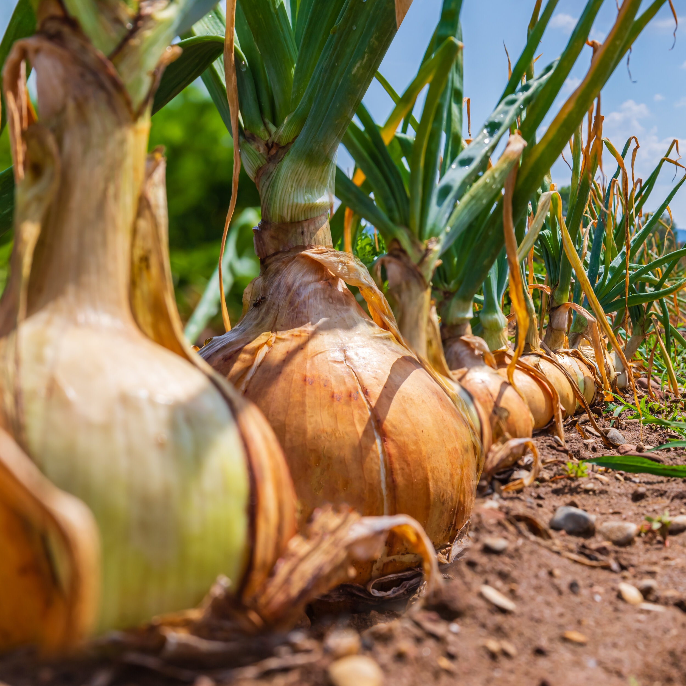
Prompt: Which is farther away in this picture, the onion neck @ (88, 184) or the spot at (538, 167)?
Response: The spot at (538, 167).

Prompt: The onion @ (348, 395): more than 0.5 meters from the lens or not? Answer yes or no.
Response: No.

